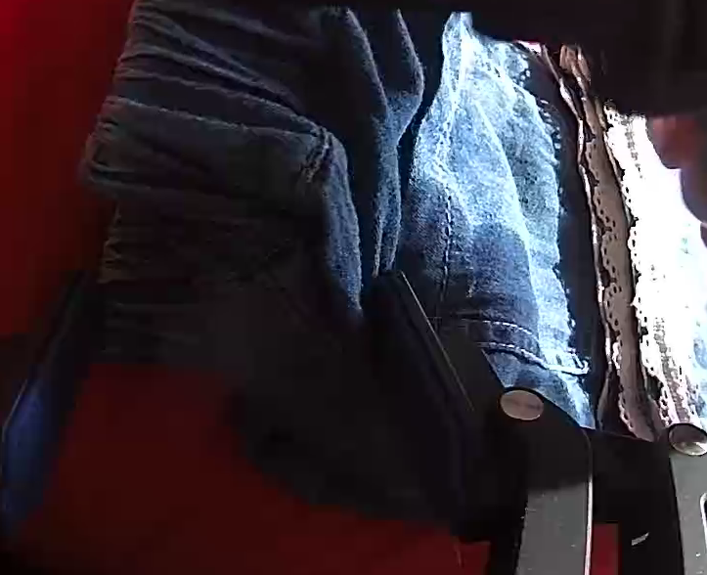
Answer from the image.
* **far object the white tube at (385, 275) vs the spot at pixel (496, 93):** not found
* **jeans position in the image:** (281, 126)
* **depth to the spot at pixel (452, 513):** 7.7 cm
